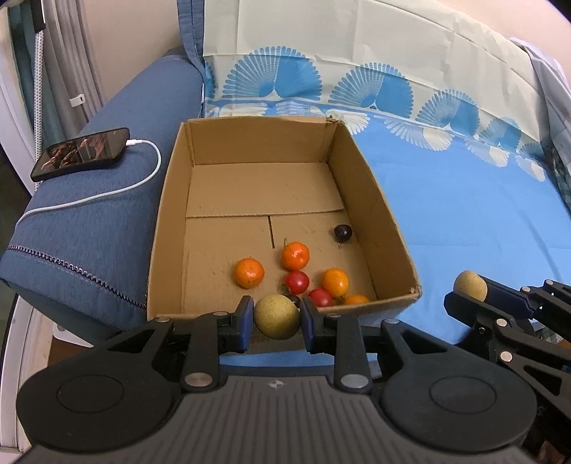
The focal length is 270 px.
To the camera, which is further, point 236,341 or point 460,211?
point 460,211

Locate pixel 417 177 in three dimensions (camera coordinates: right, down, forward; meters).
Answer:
(0.332, -0.145, 0.561)

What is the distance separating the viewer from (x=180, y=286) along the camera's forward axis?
0.334 meters

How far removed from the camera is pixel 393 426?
4.2 cm

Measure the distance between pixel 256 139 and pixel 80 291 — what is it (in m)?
0.375

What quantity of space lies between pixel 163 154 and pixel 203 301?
0.229m

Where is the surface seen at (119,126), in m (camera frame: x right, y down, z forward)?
(-0.262, -0.184, 0.351)

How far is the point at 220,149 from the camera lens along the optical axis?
1.519ft

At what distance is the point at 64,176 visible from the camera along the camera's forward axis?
26.6cm

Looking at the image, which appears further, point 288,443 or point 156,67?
point 156,67

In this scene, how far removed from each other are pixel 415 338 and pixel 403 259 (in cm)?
22.7

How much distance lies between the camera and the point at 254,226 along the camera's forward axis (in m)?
0.418

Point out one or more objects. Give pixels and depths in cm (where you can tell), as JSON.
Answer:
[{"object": "white charging cable", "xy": [106, 194]}, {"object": "phone", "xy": [80, 154], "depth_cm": 28.1}, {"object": "light-blue sheet", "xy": [464, 221], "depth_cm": 49.1}, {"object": "ordinary cardboard box", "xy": [171, 221], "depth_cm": 32.9}]

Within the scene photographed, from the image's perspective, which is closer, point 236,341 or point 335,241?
point 236,341

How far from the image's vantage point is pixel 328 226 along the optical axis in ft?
1.399

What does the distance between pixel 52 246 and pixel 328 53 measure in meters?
0.734

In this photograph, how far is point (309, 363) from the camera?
329 mm

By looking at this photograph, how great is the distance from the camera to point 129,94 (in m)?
0.421
